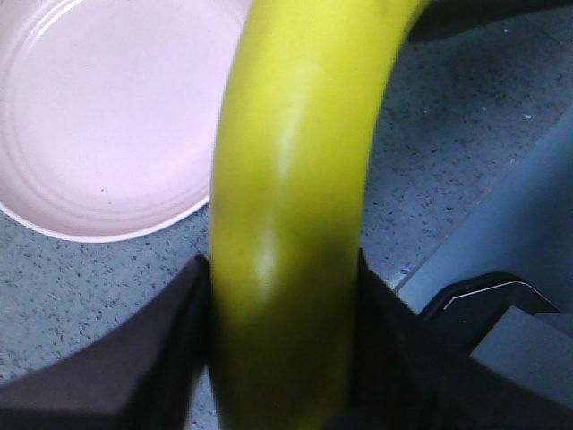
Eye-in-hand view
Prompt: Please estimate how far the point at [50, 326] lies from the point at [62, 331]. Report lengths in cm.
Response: 0.8 centimeters

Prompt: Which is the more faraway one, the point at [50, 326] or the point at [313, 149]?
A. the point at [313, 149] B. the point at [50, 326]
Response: B. the point at [50, 326]

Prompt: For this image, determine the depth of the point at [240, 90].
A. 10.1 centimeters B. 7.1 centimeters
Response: A. 10.1 centimeters

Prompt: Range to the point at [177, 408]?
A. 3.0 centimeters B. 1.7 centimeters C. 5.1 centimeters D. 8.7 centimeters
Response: D. 8.7 centimeters

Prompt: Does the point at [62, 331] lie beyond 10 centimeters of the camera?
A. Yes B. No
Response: A. Yes

